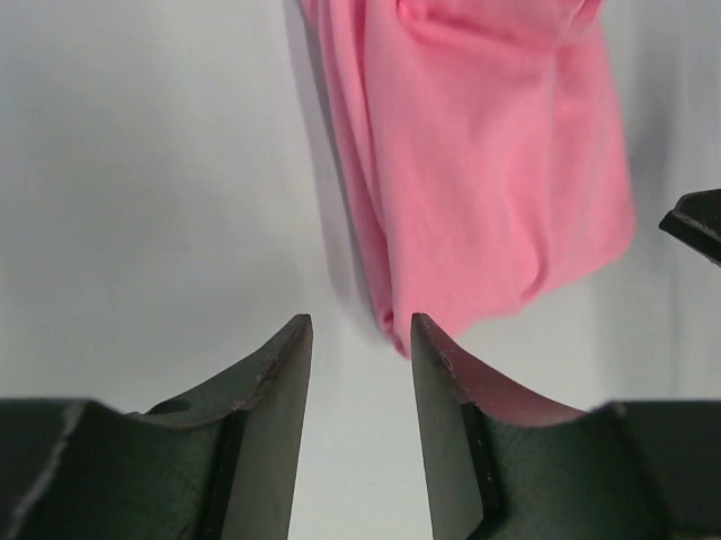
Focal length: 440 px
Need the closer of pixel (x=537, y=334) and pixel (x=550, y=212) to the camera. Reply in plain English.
Going with pixel (x=550, y=212).
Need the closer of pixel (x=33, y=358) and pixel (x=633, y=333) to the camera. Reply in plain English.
Going with pixel (x=33, y=358).
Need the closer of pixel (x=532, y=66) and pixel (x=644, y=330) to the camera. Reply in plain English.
Going with pixel (x=532, y=66).
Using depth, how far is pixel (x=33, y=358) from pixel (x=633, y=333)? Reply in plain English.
About 34.3 cm, straight-line.
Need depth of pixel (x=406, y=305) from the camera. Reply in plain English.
Somewhere near 17.9 cm.
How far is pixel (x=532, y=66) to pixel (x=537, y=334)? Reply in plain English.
Estimated: 14.7 cm.
